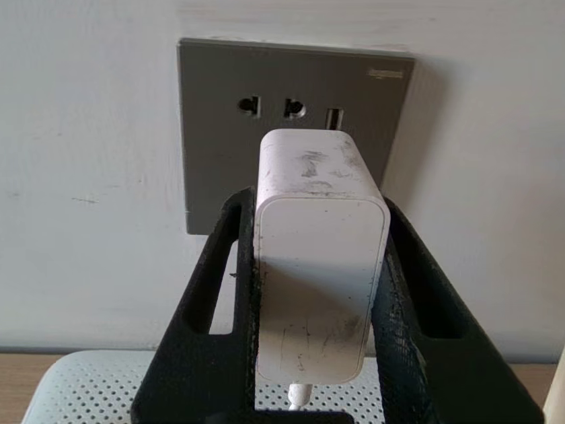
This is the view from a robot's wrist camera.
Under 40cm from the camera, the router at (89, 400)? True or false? true
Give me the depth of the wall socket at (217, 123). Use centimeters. 17.4cm
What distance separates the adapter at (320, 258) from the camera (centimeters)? 9.7cm
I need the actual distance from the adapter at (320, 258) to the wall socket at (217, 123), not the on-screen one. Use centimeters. 9.6cm
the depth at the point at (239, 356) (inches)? 2.9in
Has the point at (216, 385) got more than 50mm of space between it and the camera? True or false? true
